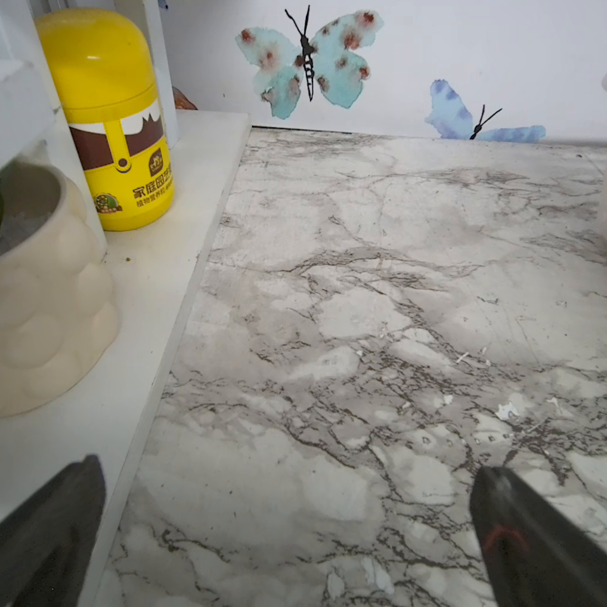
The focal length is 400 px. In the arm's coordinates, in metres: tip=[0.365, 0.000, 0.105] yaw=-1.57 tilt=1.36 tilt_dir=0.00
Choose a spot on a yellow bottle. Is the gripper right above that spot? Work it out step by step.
Yellow bottle: pixel (95, 44)
Spot straight below the gripper: (280, 598)
Offset right in the image ≈ -0.107 m
Offset up in the image ≈ 0.201 m
Image right, in the arm's axes = (cos(yaw), sin(yaw)) = (cos(-1.57), sin(-1.57)) = (0.001, -1.000)
Image up, in the arm's axes = (-sin(yaw), cos(yaw)) = (1.000, 0.001)
Move = offset right * image right + offset up * image up = -0.107 * (0.001, -1.000) + 0.201 * (1.000, 0.001) = (0.201, 0.107) m
Goal = tip + move = (0.365, 0.000) + (0.201, 0.107) = (0.566, 0.107) m
Length of the move = sqrt(0.201^2 + 0.107^2) = 0.228 m
Lined up (within 0.02 m)? 0.228 >= 0.02, so no
